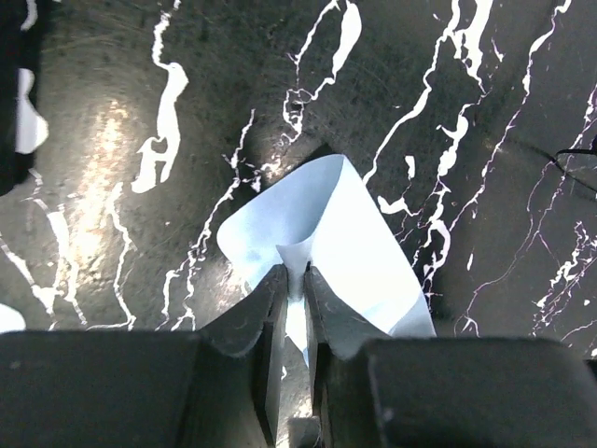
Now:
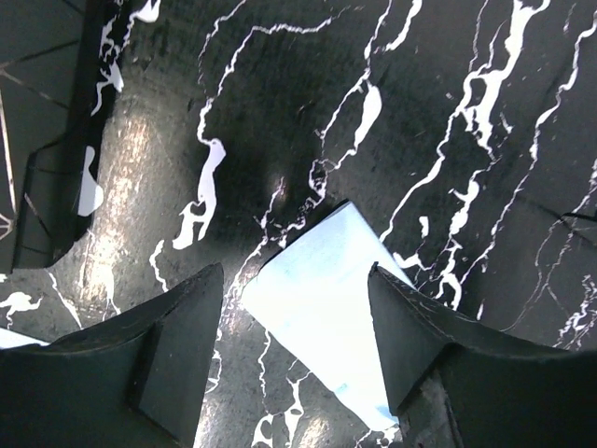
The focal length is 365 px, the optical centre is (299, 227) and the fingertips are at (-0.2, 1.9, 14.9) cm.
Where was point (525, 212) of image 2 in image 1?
[517, 151]
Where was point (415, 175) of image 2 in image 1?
[400, 109]
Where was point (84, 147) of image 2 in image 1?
[17, 67]
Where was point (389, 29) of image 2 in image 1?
out of view
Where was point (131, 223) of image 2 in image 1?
[82, 162]
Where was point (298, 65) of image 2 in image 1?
out of view
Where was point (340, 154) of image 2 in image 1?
[317, 83]
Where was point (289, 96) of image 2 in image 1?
[257, 12]
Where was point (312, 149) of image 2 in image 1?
[285, 77]
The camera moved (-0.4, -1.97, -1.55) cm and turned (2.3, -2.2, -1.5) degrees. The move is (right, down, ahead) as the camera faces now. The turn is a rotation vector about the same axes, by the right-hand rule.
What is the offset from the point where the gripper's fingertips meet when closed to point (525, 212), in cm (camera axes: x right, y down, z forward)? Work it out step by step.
Match in image 1: (517, 151)
Lens distortion: small
With the camera's turn undone = (517, 151) rotated by (-2.3, 2.2, 1.5) degrees = (537, 171)
Shift in y = 171 - 212 = -41 px
Pixels from centre = 171 - 227 = -56 px
Depth = (focal length * move down - pixels from centre * move ahead) / shift = (365 * (-1.97) - (-56) * (-1.55)) / (-41) = (-719.05 - 86.8) / (-41) = -805.85 / (-41) = 19.7 cm
Right of the camera = (x - centre x) * depth / focal length = (525 - 299) * 19.7 / 365 = 12.2 cm
Down from the camera = (y - centre y) * depth / focal length = (212 - 227) * 19.7 / 365 = -0.8 cm
Offset = (right, down, depth) - fingertips = (12.2, -0.8, 19.7) - (-0.2, 1.9, 14.9) = (12.4, -2.7, 4.8) cm
Between the fingers? no
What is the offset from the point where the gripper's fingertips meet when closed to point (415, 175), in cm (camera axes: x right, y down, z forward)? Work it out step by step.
Match in image 1: (400, 109)
Lens distortion: small
With the camera's turn undone = (400, 109) rotated by (-2.3, 2.2, 1.5) degrees = (417, 127)
Shift in y = 127 - 175 = -48 px
Pixels from centre = 127 - 227 = -100 px
Depth = (focal length * move down - pixels from centre * move ahead) / shift = (365 * (-1.97) - (-100) * (-1.55)) / (-48) = (-719.05 - 155) / (-48) = -874.05 / (-48) = 18.2 cm
Right of the camera = (x - centre x) * depth / focal length = (415 - 299) * 18.2 / 365 = 5.8 cm
Down from the camera = (y - centre y) * depth / focal length = (175 - 227) * 18.2 / 365 = -2.6 cm
Offset = (right, down, depth) - fingertips = (5.8, -2.6, 18.2) - (-0.2, 1.9, 14.9) = (6.0, -4.5, 3.3) cm
Between the fingers? no
